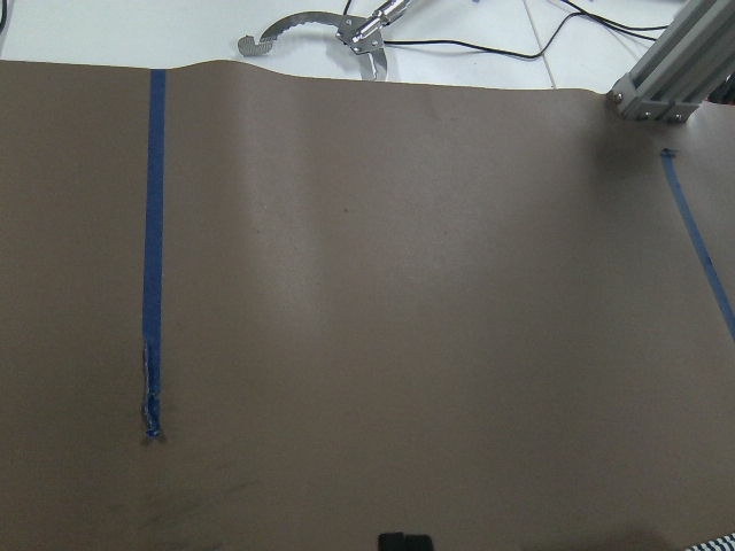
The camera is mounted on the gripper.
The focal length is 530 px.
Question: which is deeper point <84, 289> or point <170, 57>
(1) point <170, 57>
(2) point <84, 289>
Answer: 1

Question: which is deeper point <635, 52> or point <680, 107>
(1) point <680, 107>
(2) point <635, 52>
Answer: 2

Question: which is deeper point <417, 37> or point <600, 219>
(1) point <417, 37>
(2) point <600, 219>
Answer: 1

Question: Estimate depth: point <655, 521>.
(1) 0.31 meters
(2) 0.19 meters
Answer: 1

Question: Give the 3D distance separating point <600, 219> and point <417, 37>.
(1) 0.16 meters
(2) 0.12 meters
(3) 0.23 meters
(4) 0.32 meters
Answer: 4

